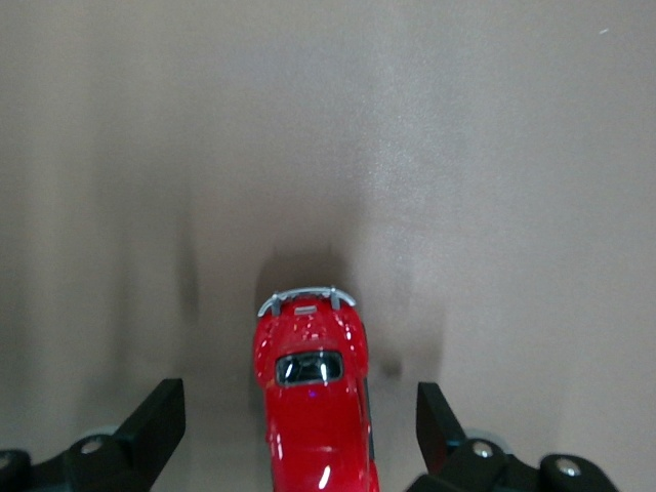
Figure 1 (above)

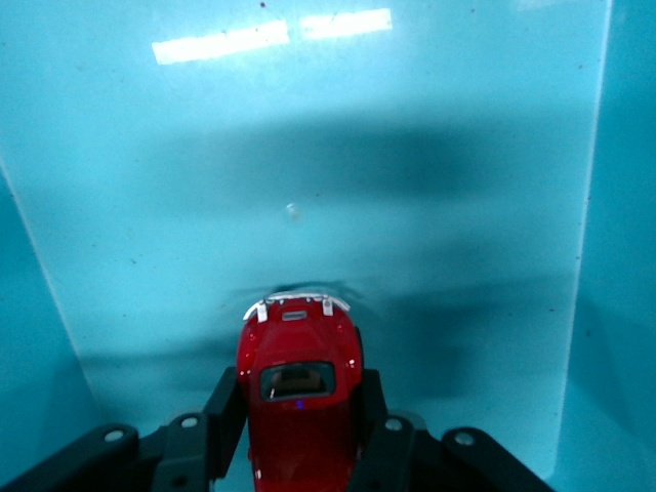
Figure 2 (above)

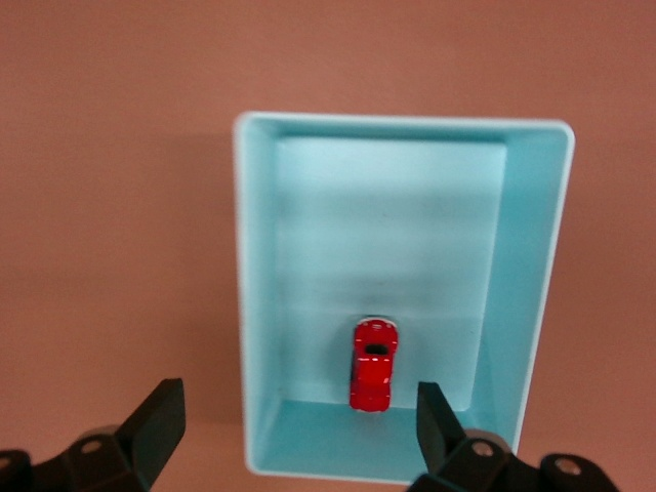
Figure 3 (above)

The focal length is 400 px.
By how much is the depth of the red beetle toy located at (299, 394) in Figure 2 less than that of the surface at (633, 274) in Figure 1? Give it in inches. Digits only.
2.1
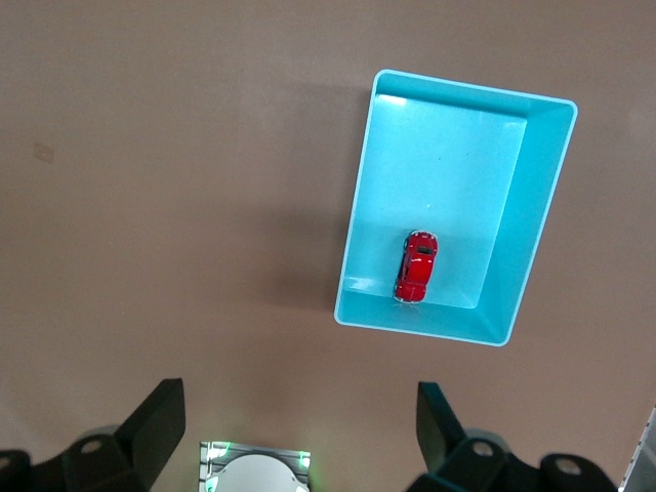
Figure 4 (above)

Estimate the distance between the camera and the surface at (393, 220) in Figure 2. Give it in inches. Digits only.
6.3
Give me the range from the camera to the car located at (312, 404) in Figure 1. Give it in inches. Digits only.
5.4
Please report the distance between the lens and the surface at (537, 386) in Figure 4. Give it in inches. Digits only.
26.4
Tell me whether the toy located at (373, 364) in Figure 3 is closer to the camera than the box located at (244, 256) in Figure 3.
No.
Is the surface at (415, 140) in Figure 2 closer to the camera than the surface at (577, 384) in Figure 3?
Yes.
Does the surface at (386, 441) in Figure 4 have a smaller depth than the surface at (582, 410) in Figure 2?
No.
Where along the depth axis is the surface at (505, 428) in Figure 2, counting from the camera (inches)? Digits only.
7.6
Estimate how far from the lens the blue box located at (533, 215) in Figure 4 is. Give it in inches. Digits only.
20.1
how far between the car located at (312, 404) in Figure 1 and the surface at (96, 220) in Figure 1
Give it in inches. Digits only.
4.5
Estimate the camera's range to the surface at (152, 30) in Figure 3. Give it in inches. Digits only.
14.7
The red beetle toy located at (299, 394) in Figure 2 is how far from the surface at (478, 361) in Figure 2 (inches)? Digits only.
3.9
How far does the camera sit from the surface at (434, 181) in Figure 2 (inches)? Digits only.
6.1
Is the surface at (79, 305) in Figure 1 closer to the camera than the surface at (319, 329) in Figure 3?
Yes.
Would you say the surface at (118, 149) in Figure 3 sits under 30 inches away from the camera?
Yes.
